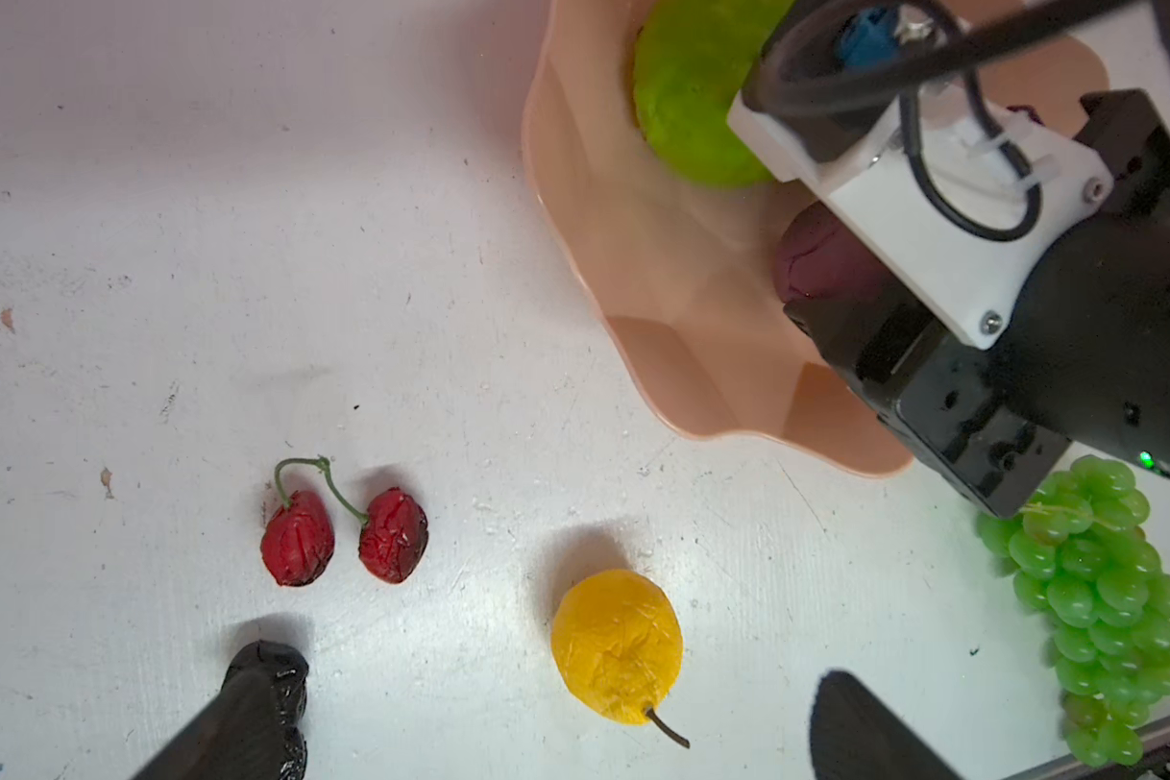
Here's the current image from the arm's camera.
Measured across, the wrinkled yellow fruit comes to 5 cm.
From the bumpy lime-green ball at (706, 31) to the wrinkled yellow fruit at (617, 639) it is 21 cm.
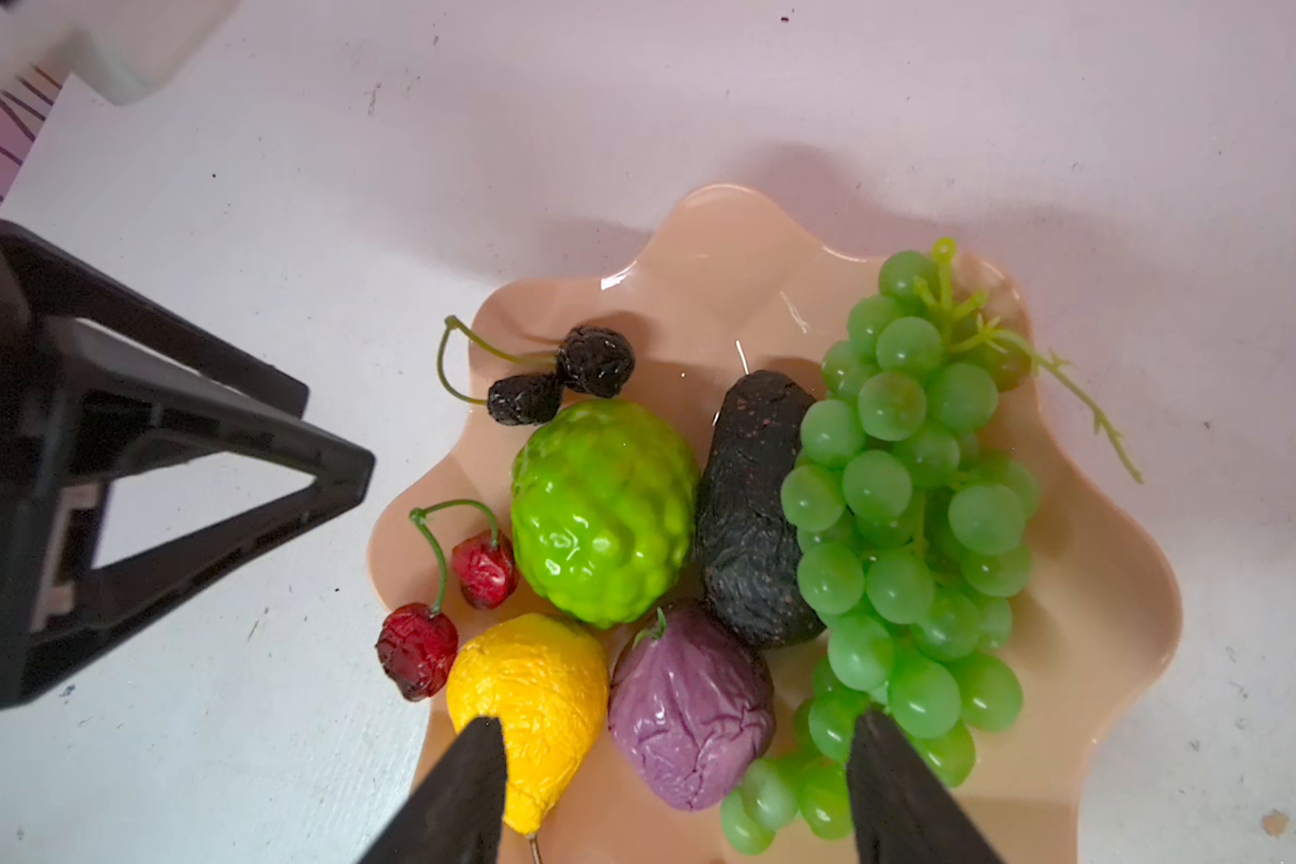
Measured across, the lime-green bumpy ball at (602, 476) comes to 6 cm.
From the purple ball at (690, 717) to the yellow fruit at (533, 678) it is 5 cm.
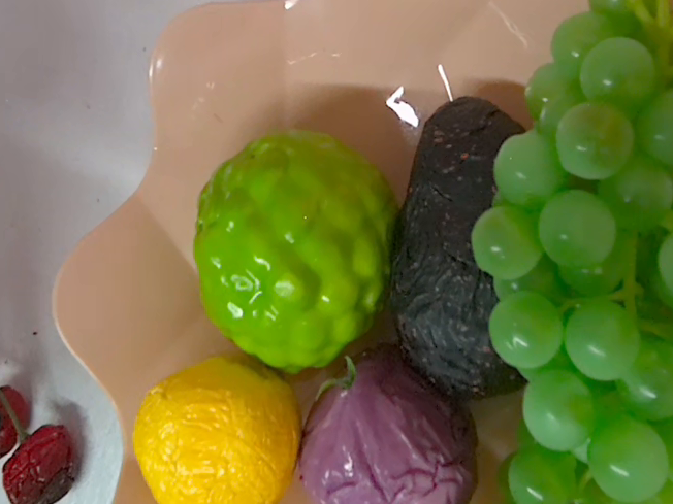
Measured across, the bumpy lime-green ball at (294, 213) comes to 6 cm.
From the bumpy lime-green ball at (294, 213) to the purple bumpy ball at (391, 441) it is 7 cm.
